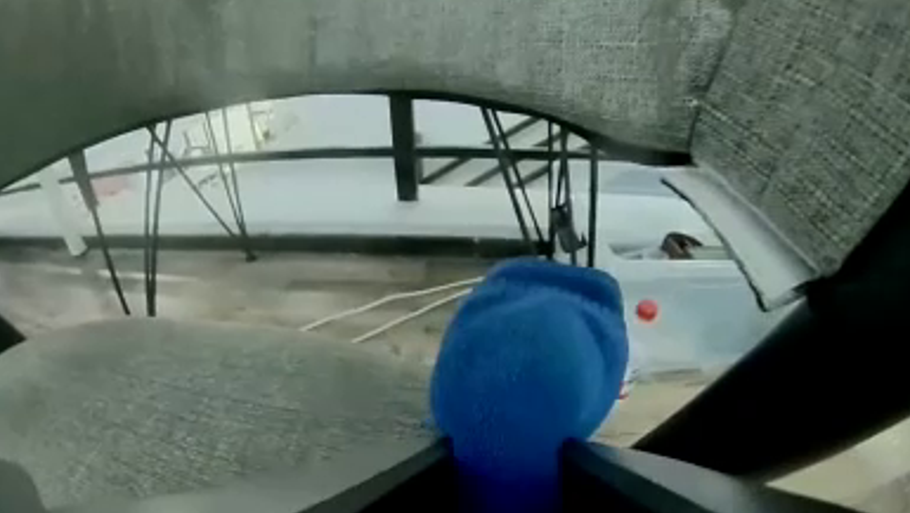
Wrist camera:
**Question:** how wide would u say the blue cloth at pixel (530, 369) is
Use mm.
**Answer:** 61 mm

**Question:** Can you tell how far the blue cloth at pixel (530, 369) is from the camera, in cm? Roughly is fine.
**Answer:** 11 cm

